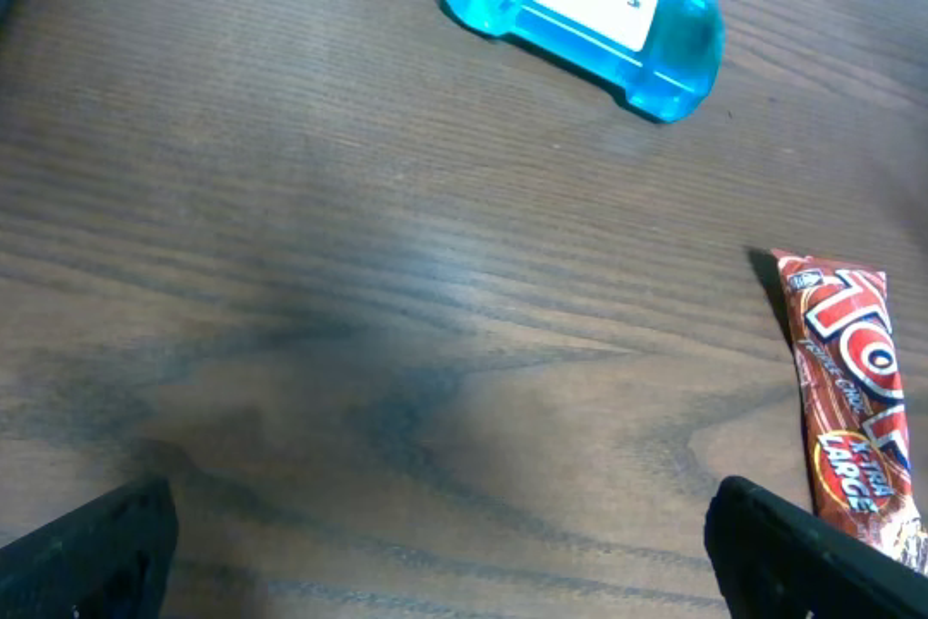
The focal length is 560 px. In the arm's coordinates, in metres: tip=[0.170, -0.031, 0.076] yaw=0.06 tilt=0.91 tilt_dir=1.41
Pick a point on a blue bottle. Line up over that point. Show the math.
Blue bottle: at (645, 43)
Where the gripper would land: (356, 529)
Offset right in the image ≈ 0.110 m
Offset up in the image ≈ 0.205 m
Image right, in the arm's axes = (cos(yaw), sin(yaw)) = (cos(0.06), sin(0.06)) = (0.998, 0.060)
Image up, in the arm's axes = (-sin(yaw), cos(yaw)) = (-0.060, 0.998)
Move = offset right · image right + offset up · image up = 0.110 · (0.998, 0.060) + 0.205 · (-0.060, 0.998) = (0.097, 0.211) m
Target = tip + move = (0.170, -0.031) + (0.097, 0.211) = (0.267, 0.180) m
Length of the move = √(0.097² + 0.211²) = 0.232 m
Lined up to begin with (within 0.02 m)? 0.232 ≥ 0.02, so no
